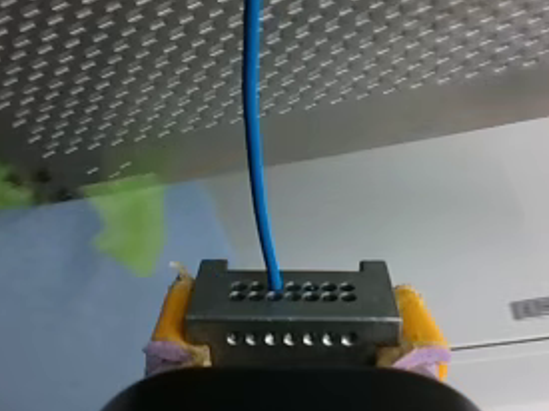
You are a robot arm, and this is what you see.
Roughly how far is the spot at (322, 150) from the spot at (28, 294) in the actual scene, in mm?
425 mm.

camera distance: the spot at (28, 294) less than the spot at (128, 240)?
No.

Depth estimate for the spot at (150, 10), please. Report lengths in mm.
384 mm.

